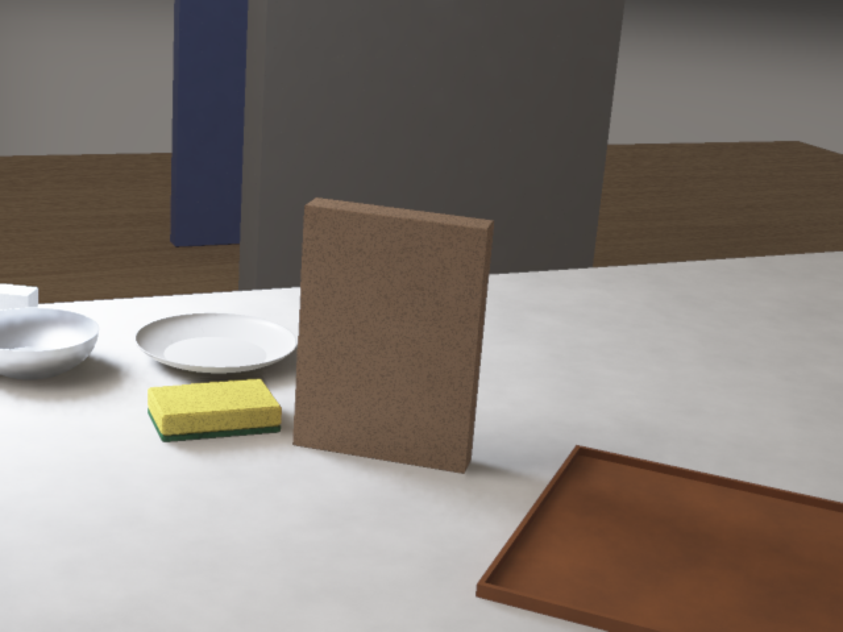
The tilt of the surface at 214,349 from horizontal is 0 degrees.
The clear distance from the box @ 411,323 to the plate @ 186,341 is 118 millimetres.
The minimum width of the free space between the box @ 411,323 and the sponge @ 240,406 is 18 millimetres.
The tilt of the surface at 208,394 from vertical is 90 degrees.
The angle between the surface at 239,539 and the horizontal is 0 degrees.
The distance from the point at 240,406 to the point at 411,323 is 173 millimetres.
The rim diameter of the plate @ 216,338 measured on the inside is 153 millimetres.
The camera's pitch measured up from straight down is 72 degrees.
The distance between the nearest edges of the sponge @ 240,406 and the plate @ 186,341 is 46 millimetres.
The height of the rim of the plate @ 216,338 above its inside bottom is 16 millimetres.
